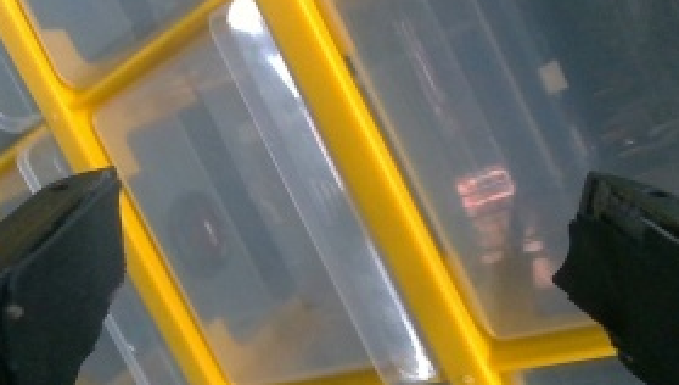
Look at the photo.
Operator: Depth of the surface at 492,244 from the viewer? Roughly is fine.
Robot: 141 millimeters
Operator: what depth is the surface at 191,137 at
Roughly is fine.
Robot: 164 millimeters
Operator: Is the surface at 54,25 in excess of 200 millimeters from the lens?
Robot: no
